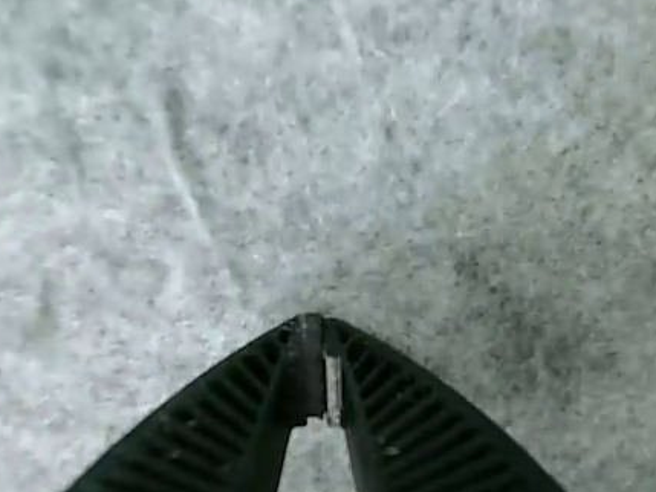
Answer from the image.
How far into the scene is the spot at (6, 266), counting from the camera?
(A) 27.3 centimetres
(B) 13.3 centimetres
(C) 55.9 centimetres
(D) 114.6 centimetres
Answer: B
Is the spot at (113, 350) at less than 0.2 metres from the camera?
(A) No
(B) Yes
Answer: B
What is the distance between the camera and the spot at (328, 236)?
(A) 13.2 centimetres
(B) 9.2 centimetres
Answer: A
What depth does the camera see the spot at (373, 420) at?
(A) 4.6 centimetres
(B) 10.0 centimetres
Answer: B
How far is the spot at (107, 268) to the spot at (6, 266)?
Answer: 1.9 centimetres.
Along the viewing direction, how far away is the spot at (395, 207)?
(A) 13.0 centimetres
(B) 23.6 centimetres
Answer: A
